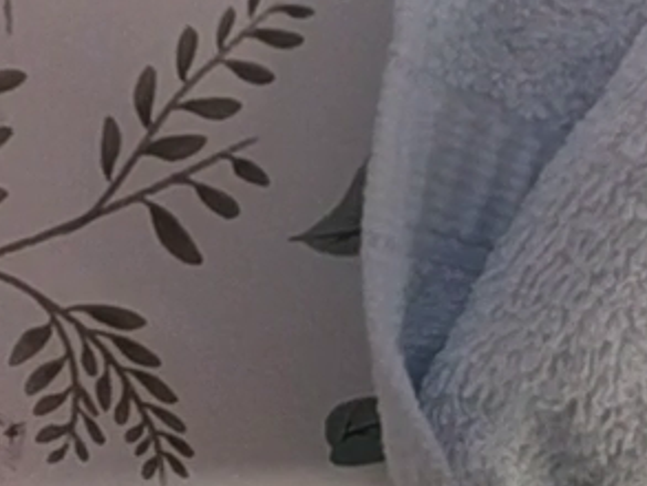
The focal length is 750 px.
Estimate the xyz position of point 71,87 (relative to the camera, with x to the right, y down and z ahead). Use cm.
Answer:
(-3.6, -2.1, 10.2)

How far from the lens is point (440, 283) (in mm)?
106

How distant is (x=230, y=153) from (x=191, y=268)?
0.056 feet

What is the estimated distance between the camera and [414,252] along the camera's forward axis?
10.5cm

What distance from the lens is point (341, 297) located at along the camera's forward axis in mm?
109

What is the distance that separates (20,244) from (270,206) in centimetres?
3.7

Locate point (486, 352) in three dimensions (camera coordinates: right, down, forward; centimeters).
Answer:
(2.2, 1.5, 9.9)

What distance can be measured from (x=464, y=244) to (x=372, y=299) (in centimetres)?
1.5

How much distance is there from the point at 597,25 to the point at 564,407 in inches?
2.23

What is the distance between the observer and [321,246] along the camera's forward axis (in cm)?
10.8

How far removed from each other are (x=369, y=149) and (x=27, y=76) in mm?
51

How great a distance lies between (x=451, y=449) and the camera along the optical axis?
9.9cm

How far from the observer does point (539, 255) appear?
0.10m

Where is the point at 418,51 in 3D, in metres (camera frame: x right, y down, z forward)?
(0.013, -0.027, 0.102)

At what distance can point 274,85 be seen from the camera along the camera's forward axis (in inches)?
4.11

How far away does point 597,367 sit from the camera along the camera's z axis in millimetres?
92

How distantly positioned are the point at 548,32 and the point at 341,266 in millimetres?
46

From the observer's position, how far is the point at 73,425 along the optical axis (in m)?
0.11
